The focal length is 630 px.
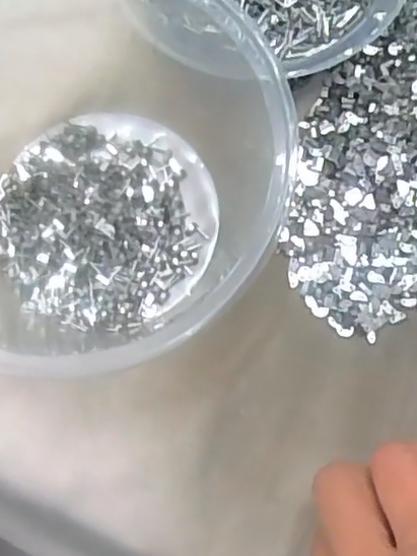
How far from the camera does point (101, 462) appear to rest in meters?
0.243

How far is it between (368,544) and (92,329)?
129 mm

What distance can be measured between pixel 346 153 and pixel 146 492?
0.157 metres

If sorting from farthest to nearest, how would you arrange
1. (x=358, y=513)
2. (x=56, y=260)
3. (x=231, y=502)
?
(x=56, y=260) → (x=231, y=502) → (x=358, y=513)

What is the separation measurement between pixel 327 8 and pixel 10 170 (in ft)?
0.494

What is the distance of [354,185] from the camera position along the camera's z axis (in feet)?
0.856

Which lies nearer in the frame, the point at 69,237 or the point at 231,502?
the point at 231,502

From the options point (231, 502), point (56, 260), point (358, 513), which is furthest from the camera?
point (56, 260)

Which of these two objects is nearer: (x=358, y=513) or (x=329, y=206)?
(x=358, y=513)

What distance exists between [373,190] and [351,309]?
50 mm

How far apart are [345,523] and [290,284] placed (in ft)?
0.302

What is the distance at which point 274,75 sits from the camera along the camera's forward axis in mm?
200

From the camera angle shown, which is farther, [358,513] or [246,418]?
[246,418]

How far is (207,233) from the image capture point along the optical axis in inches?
10.65

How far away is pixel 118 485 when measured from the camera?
240 millimetres

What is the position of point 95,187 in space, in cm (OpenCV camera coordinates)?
(-4.9, -3.9, 27.0)

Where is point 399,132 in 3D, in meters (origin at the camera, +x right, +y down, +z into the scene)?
(0.078, -0.060, 0.262)

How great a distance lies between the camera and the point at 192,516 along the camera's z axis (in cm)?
23.7

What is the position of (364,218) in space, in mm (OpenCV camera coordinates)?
(63, -24, 259)

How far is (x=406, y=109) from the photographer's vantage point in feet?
0.870

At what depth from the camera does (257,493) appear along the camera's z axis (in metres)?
0.240

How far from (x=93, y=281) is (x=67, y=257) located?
0.60 inches

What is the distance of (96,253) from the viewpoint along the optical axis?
0.263 metres
